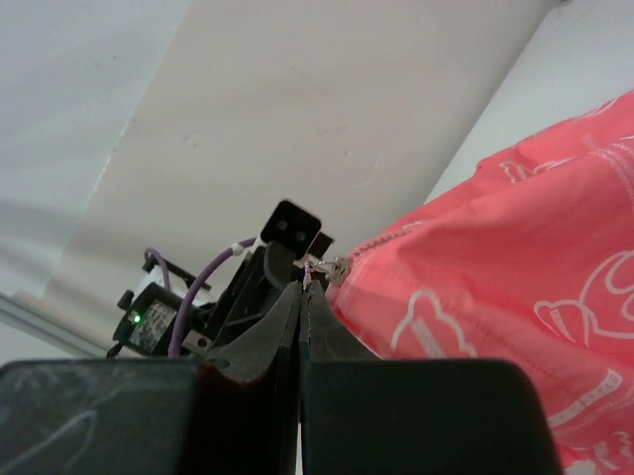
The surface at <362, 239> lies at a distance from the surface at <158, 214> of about 39.8 cm.
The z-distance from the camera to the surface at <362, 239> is 79.0 cm.
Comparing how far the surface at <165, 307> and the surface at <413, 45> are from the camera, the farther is the surface at <413, 45>.
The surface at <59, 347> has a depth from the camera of 65.8 cm.
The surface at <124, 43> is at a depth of 68.4 cm.
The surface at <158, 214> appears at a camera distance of 74.1 cm.
